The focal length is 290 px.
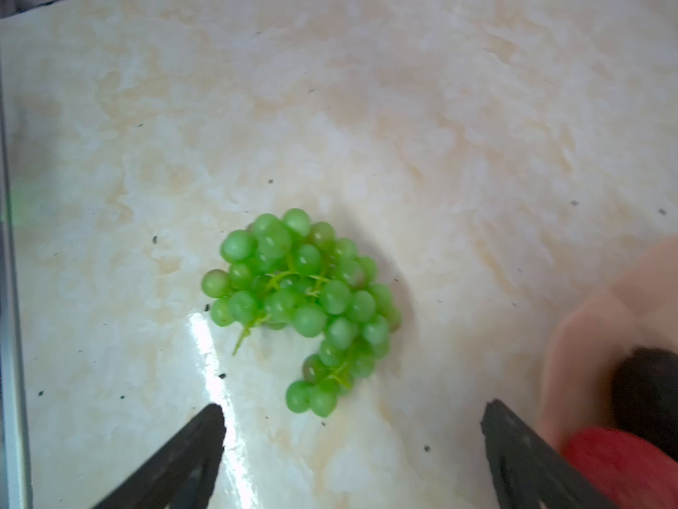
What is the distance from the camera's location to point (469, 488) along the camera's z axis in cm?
18.1

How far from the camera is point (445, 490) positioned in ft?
0.597

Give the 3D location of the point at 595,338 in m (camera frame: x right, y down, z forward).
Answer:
(0.161, 0.049, 0.171)

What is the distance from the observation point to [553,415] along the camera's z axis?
0.499 ft

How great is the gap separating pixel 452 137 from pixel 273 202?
173 mm

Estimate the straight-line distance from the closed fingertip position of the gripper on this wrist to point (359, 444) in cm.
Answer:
12.1

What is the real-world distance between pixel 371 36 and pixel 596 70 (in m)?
0.229

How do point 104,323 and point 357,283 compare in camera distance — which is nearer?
point 357,283

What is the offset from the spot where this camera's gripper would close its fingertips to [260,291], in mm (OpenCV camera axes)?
(-53, -28, 92)

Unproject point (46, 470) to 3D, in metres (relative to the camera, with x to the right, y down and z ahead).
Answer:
(-0.194, 0.134, 0.199)

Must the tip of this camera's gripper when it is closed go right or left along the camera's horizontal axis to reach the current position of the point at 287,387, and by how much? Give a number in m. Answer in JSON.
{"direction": "left", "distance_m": 0.039}

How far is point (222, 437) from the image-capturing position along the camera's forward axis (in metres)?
0.096

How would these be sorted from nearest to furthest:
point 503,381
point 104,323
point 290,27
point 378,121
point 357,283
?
point 357,283
point 503,381
point 104,323
point 378,121
point 290,27

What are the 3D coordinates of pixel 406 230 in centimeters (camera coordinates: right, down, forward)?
(5.7, -1.8, 23.5)

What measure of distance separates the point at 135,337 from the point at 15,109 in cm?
26.0

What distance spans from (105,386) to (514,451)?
25.8 cm

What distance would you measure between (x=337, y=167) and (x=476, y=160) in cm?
12.5

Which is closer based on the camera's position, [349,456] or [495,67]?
[349,456]

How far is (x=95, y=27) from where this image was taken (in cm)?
32.1

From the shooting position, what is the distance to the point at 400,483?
0.606 feet

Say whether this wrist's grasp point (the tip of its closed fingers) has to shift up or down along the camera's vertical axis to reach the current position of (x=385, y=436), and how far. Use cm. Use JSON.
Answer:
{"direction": "down", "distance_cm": 6.5}

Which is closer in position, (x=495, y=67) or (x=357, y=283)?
(x=357, y=283)

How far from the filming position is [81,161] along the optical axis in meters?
0.271

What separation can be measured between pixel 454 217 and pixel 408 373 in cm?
12.3

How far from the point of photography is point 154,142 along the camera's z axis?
273 millimetres

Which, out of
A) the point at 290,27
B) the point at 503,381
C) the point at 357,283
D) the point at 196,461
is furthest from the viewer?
the point at 290,27

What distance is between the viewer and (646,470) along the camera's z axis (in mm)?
128
